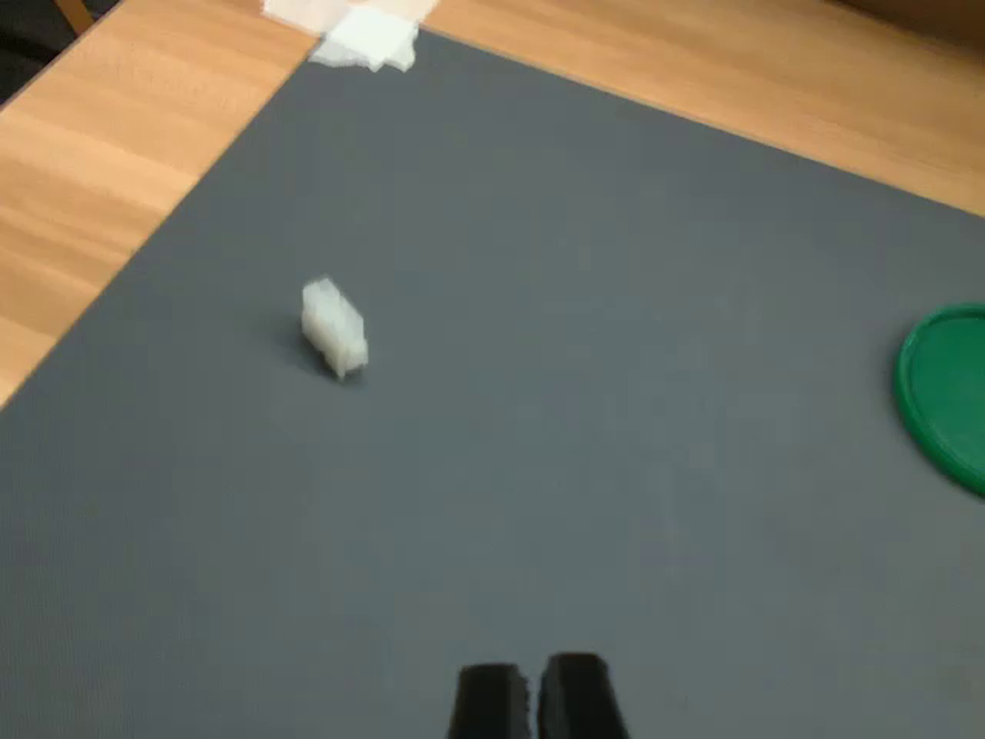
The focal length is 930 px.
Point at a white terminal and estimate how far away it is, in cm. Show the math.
Location: (330, 319)
Opposite edges: (304, 289), (363, 364)
Size in the image = √((363 - 304)² + (364 - 289)²) = 95 px
True size ≈ 3.3 cm
Depth = focal length × true size / size in the image = 930 × 3.3 / 95 = 32.3 cm
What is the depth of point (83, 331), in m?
0.32
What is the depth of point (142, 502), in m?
0.29
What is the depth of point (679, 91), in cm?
44.2
